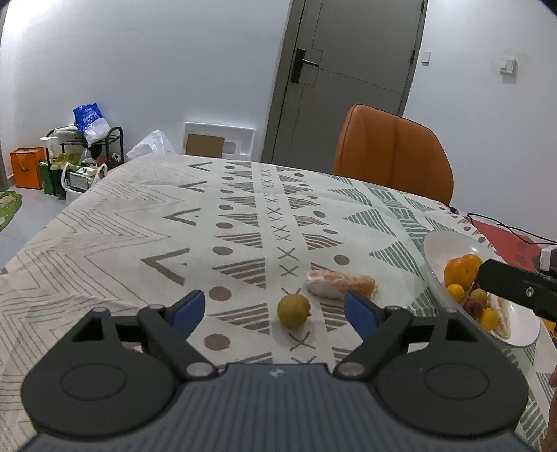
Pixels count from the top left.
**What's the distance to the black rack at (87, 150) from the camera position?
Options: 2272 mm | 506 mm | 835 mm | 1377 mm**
1377 mm

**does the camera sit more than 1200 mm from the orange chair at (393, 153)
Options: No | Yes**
No

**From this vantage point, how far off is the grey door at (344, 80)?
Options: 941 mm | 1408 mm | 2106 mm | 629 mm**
1408 mm

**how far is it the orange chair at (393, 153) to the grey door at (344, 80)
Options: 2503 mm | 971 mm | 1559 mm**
971 mm

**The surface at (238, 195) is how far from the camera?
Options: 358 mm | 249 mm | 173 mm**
358 mm

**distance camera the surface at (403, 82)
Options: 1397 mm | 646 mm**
1397 mm

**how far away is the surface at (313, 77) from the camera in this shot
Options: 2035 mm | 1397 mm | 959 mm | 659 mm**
1397 mm

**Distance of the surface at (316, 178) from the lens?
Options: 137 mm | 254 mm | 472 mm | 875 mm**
472 mm

